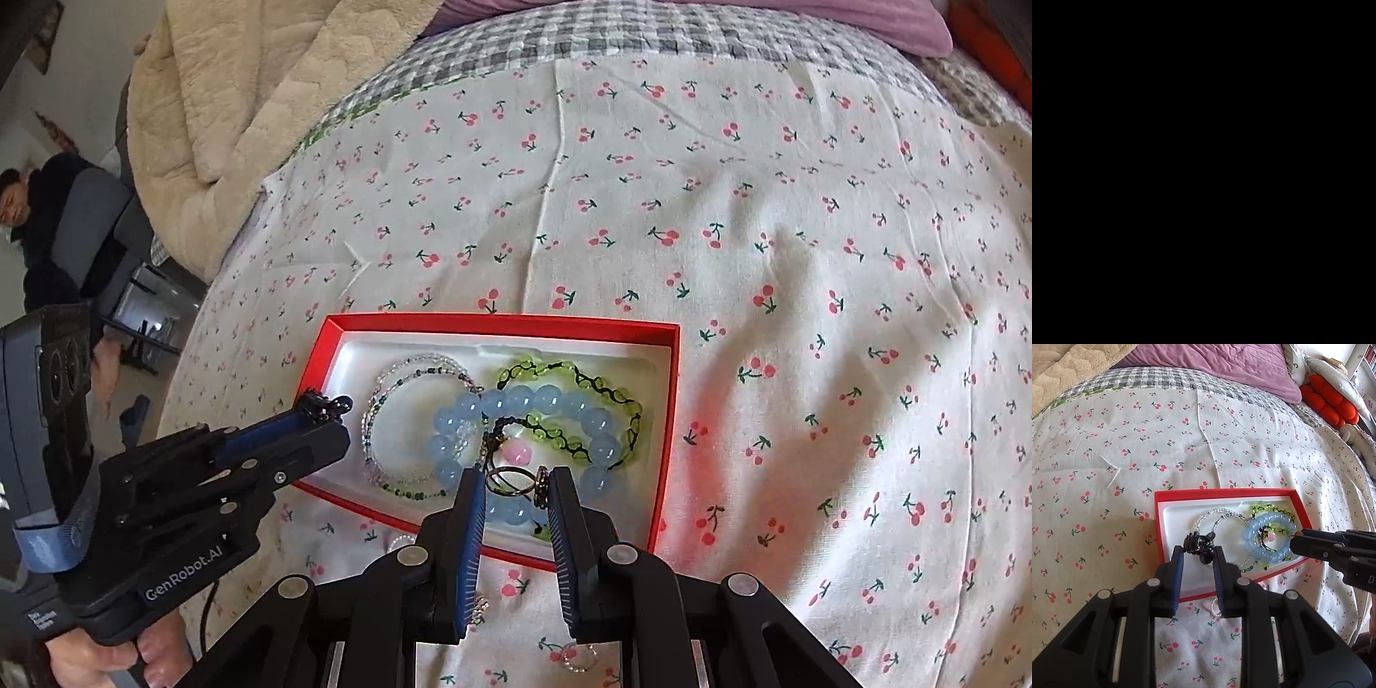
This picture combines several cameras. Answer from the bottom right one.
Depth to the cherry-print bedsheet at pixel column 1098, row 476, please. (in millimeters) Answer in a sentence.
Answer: Measured from the camera, the cherry-print bedsheet at pixel column 1098, row 476 is 173 millimeters away.
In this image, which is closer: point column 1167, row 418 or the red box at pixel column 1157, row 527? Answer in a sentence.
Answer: Weighing point column 1167, row 418 against the red box at pixel column 1157, row 527 for camera distance, the nearer is the red box at pixel column 1157, row 527.
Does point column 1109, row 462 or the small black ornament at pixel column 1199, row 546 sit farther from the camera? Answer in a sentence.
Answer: Of the two, point column 1109, row 462 and the small black ornament at pixel column 1199, row 546, the farther is point column 1109, row 462.
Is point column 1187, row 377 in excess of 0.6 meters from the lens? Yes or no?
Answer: No.
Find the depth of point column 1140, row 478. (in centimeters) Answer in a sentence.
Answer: Point column 1140, row 478 lies at roughly 19 centimeters from the camera.
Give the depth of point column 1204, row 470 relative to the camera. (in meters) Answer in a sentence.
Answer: From the lens, point column 1204, row 470 is about 0.22 meters away.
